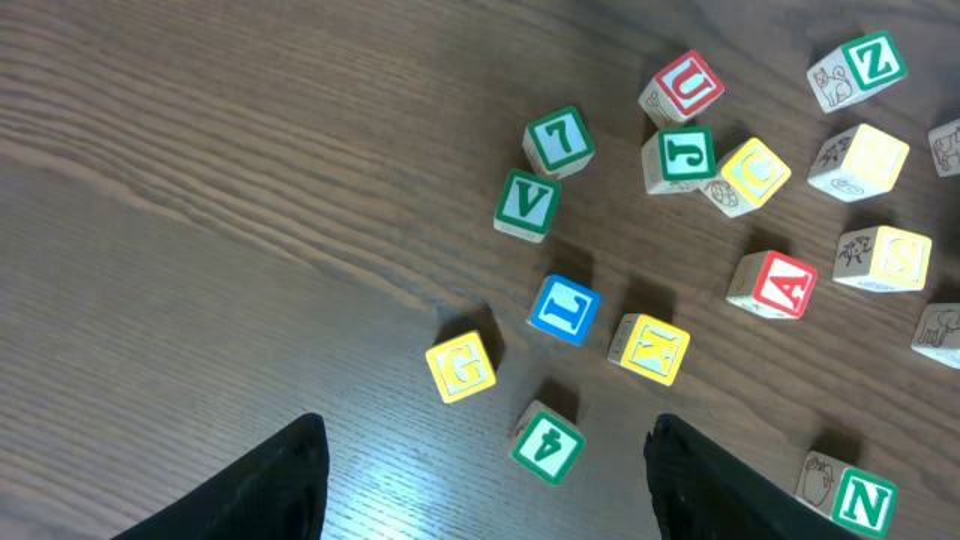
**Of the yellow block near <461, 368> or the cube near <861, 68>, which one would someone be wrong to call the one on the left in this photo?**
the cube

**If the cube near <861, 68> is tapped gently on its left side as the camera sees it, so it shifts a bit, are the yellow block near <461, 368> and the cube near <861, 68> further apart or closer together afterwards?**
further apart

